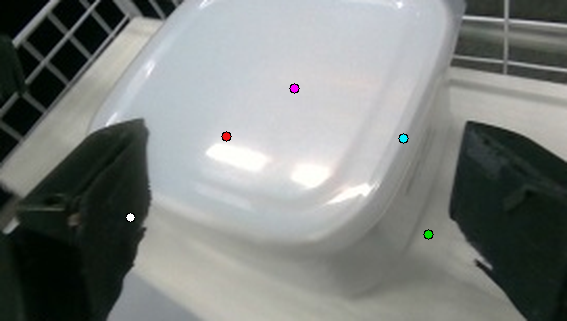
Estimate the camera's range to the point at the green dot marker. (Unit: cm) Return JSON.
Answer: {"estimate_cm": 18.1}
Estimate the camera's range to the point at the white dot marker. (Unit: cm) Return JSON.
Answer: {"estimate_cm": 8.6}
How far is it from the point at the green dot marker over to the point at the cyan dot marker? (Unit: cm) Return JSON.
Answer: {"estimate_cm": 5.1}
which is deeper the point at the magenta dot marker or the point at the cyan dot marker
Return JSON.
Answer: {"estimate": "point at the magenta dot marker"}
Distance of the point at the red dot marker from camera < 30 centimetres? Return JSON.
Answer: {"estimate": true}
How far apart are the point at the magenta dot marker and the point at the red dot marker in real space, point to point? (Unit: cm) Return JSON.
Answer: {"estimate_cm": 3.3}
